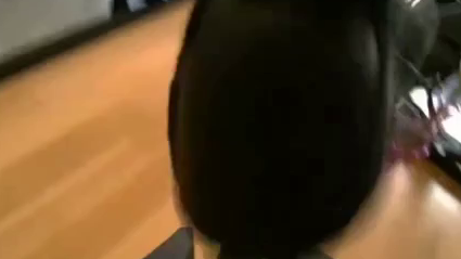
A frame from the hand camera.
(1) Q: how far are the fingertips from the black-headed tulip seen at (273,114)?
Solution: approx. 5.1 centimetres
